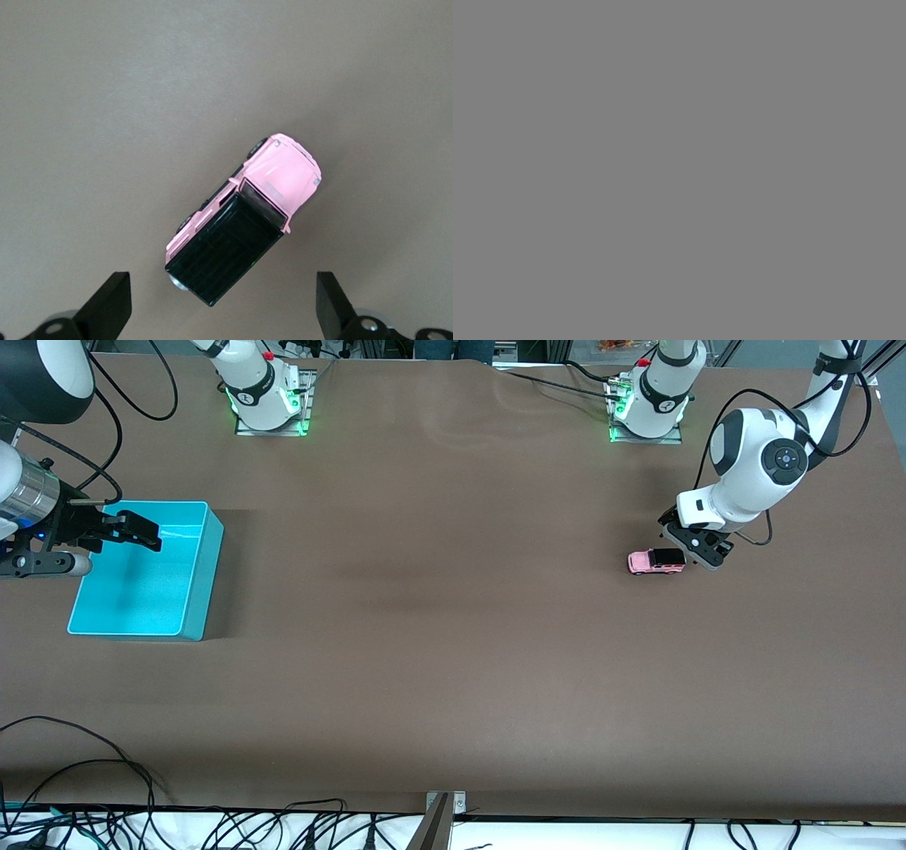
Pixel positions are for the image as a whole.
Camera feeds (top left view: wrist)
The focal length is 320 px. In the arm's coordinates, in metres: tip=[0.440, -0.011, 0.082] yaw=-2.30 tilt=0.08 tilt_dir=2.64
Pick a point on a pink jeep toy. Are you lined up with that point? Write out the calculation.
Pink jeep toy: pixel (241, 221)
Spot straight below the gripper: (227, 246)
Offset right in the image ≈ 0.010 m
Offset up in the image ≈ 0.016 m
Image right, in the arm's axes = (cos(yaw), sin(yaw)) = (cos(-2.30), sin(-2.30)) = (-0.666, -0.746)
Image up, in the arm's axes = (-sin(yaw), cos(yaw)) = (0.746, -0.666)
Move = offset right * image right + offset up * image up = 0.010 * (-0.666, -0.746) + 0.016 * (0.746, -0.666) = (0.005, -0.018) m
Goal = tip + move = (0.440, -0.011) + (0.005, -0.018) = (0.445, -0.029) m
Distance to move = sqrt(0.005^2 + (-0.018)^2) = 0.019 m
Lined up (within 0.02 m)? 0.019 < 0.02, so yes
